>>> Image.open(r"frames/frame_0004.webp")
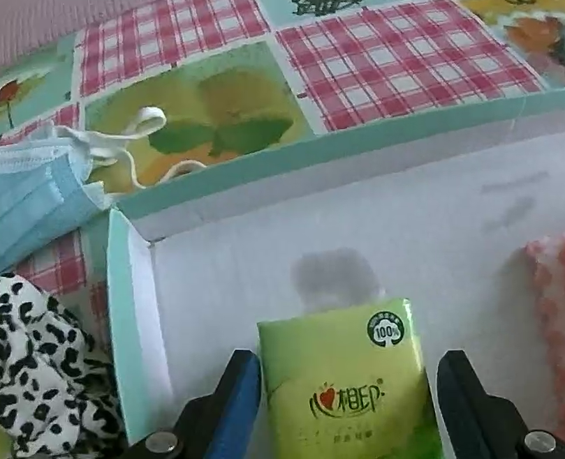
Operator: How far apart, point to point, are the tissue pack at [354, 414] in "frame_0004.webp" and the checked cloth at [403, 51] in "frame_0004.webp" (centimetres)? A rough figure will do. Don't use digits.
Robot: Nineteen centimetres
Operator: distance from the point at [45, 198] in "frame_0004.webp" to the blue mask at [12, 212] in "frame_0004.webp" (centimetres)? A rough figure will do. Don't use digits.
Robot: Two centimetres
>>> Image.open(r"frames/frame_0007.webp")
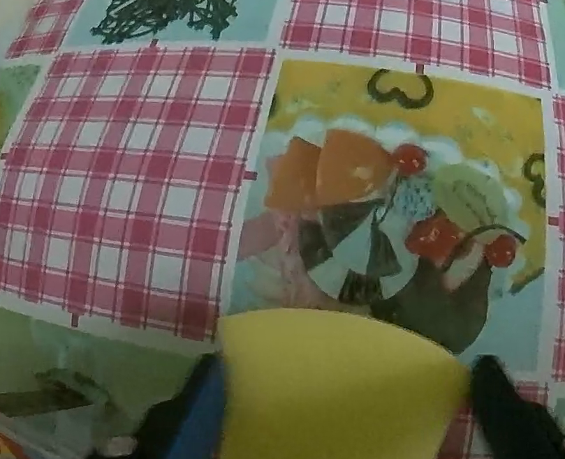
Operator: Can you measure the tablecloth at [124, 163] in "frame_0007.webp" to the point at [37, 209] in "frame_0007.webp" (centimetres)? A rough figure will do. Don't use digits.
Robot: Five centimetres
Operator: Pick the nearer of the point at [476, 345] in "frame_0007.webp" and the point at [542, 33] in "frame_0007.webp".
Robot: The point at [476, 345] in "frame_0007.webp"
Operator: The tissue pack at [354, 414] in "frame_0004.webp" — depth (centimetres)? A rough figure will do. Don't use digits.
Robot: Eleven centimetres
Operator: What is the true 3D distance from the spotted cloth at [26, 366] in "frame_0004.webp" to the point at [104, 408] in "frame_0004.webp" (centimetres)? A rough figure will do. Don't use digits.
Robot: Three centimetres
